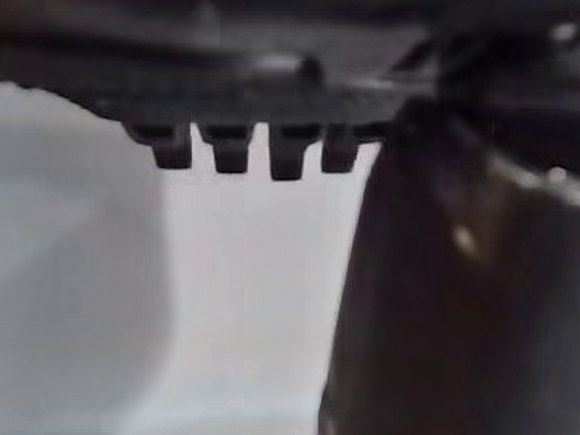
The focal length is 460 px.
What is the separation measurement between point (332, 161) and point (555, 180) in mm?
72

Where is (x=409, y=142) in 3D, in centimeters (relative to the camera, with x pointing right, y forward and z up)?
(1.5, 6.0, 1.0)

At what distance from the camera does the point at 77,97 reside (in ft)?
0.210

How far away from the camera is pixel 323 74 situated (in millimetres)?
60

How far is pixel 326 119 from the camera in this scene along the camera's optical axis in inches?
3.13

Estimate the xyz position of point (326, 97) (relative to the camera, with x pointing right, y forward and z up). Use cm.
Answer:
(0.5, 6.8, 1.7)

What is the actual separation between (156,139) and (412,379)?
0.078 metres

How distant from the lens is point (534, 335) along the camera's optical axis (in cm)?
4.9

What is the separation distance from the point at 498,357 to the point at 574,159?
0.075 feet

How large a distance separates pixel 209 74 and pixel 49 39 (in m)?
0.019

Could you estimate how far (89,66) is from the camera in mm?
56

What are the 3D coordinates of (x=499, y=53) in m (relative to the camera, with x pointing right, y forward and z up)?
(0.024, 0.055, 0.019)

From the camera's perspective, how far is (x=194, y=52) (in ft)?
0.175

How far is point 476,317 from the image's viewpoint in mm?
52

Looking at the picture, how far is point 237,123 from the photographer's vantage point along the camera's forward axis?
88 millimetres

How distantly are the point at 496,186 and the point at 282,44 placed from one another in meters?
0.028

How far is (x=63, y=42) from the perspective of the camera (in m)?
0.052
